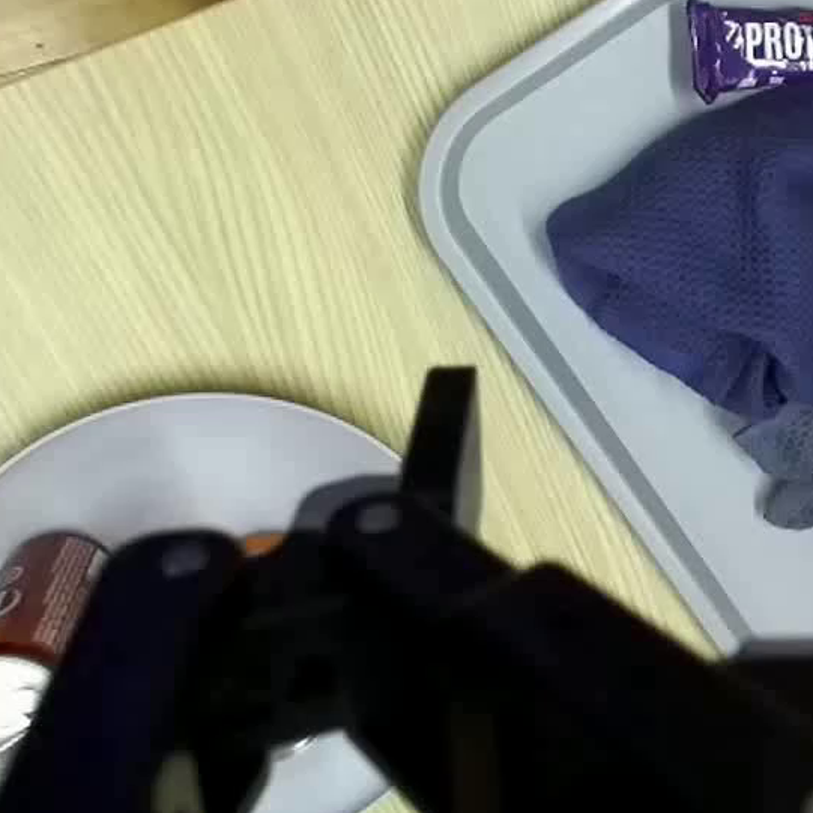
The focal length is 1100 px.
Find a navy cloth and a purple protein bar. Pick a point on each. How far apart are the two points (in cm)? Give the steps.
Navy cloth: at (710, 250), depth ≈ 49.6 cm
Purple protein bar: at (762, 47), depth ≈ 51.2 cm
Difference across the image ≈ 9.9 cm
Depth difference = 51.2 - 49.6 = 1.6 cm
Distance = √(difference across the image² + depth difference²) = √(9.9² + 1.6²) = 10.0 cm
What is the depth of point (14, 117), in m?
0.472
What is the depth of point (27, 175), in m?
0.479
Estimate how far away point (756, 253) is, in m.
0.493
